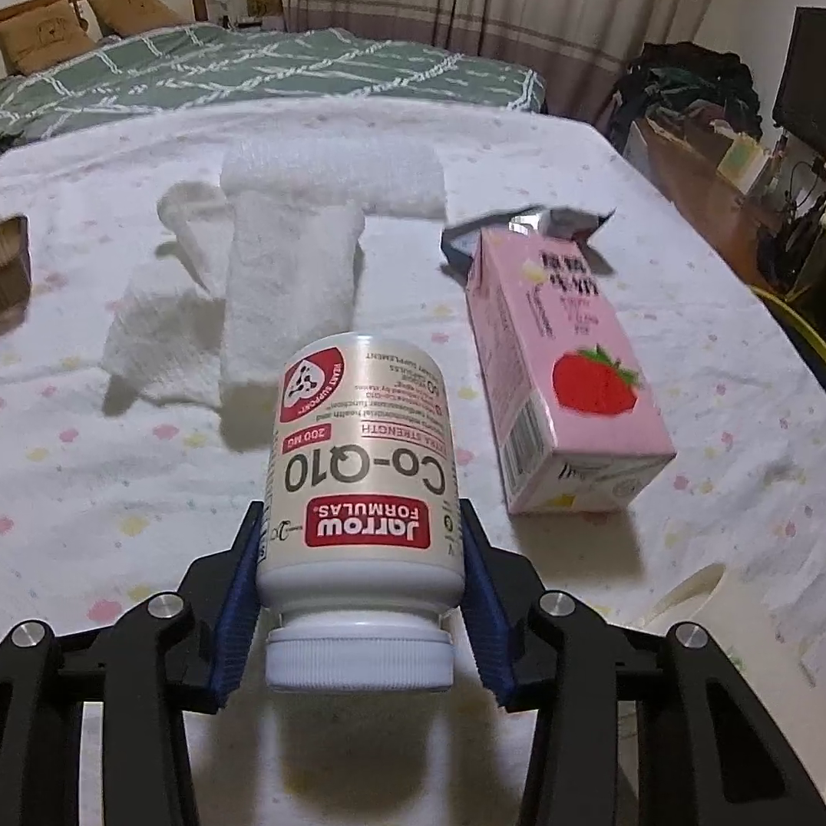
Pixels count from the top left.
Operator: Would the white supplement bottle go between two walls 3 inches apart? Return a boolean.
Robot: True
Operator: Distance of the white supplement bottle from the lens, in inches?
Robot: 3.3
